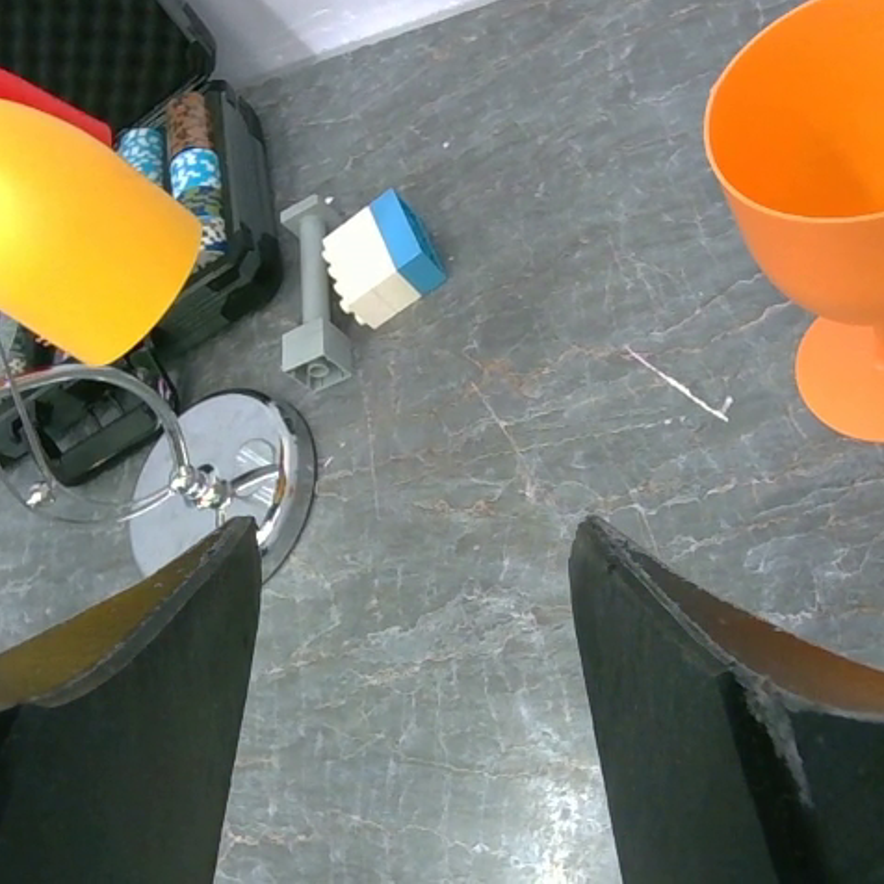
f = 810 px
To shift the view from the orange goblet located at (877, 103) toward the blue-and-white block located at (385, 270), should the camera pan left or right?
Left.
If the camera were centred on the orange goblet located at (877, 103) and should pan to centre the blue-and-white block located at (385, 270), which pan direction would be an error, right or left?
Right.
To bring the camera into contact with one of the blue-and-white block located at (385, 270) or the orange goblet located at (877, 103), which needs more travel?
The blue-and-white block.
